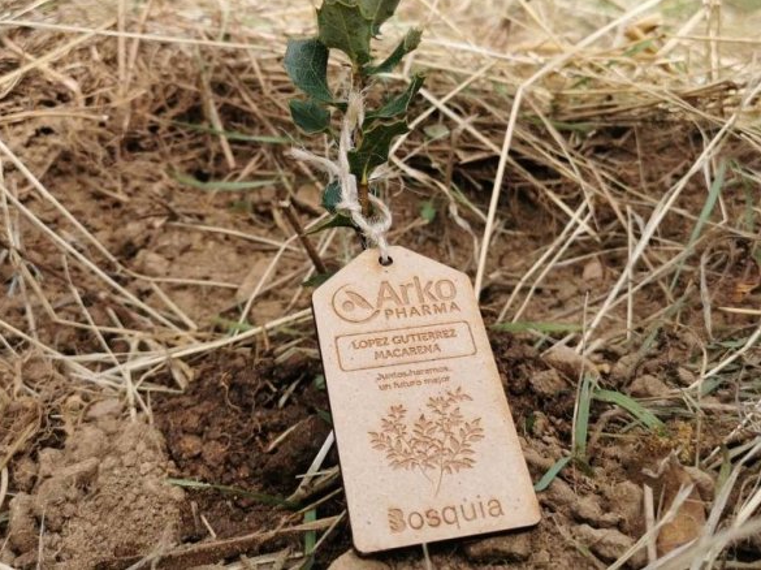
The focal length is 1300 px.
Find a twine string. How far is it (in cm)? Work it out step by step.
Location: (350, 181)
Opposite edges: (350, 90), (383, 263)
Size in pixels = sqrt((383 - 350)^2 + (263 - 90)^2) = 176 px
True size ≈ 5.4 cm
Depth = focal length * true size / size in pixels = 1300 * 5.4 / 176 = 39.9 cm
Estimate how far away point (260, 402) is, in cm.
43.1
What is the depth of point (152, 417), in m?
0.43
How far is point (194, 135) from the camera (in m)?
0.54
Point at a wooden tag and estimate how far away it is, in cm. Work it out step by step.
Location: (418, 405)
Opposite edges: (373, 251), (454, 535)
Size in pixels = sqrt((454 - 373)^2 + (535 - 251)^2) = 295 px
True size ≈ 8.6 cm
Depth = focal length * true size / size in pixels = 1300 * 8.6 / 295 = 37.9 cm
